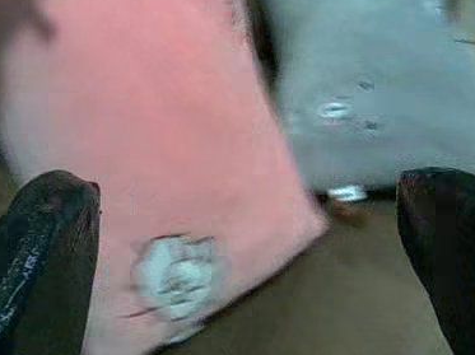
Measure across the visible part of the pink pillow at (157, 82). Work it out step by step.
Real size ≈ 22.3 cm
Opposite edges: (6, 153), (249, 40)
Size in the image = sqrt((249 - 6)^2 + (153 - 40)^2) = 268 px
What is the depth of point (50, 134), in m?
0.385
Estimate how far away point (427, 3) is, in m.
0.622
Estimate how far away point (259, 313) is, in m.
0.500
